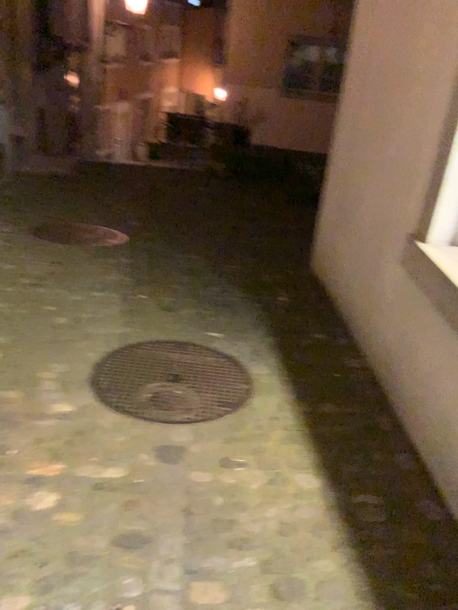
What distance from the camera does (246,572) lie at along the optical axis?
5.09 ft

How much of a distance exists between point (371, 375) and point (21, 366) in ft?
5.00

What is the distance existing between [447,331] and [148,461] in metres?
1.07

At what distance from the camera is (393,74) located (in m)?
2.51

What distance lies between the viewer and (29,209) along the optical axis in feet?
16.1

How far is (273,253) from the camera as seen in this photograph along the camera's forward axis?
15.1 ft

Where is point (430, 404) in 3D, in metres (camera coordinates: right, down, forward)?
(0.67, 0.33, 1.91)

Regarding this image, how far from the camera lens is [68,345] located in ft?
8.76

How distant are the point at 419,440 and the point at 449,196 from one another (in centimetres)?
83

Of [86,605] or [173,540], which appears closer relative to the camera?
[86,605]

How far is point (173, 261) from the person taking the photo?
13.3 ft

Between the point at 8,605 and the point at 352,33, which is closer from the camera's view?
the point at 8,605

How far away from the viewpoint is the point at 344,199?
3.10m

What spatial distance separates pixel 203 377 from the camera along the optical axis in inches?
100

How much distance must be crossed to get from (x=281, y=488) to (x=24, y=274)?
2227mm

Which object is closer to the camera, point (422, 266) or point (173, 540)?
point (173, 540)

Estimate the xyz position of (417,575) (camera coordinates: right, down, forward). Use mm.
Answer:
(528, 759, 1616)

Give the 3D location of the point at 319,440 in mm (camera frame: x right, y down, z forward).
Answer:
(345, 514, 2188)

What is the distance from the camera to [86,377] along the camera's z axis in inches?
95.5

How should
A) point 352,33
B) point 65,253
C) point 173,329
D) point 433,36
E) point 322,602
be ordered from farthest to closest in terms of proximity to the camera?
point 65,253 > point 352,33 > point 173,329 > point 433,36 > point 322,602

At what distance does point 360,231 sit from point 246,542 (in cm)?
164

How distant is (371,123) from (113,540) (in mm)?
2158

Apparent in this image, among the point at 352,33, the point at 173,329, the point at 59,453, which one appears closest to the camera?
the point at 59,453
